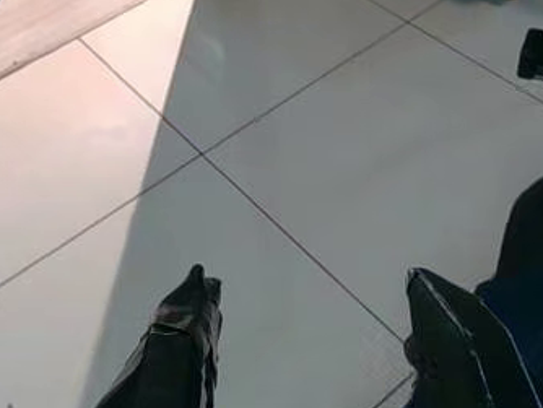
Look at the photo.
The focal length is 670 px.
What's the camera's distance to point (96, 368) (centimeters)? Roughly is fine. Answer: 95
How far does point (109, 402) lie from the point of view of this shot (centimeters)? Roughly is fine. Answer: 8
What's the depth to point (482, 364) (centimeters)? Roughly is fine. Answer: 8
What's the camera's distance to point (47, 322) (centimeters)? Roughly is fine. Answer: 99
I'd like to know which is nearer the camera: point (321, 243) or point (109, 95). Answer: point (321, 243)
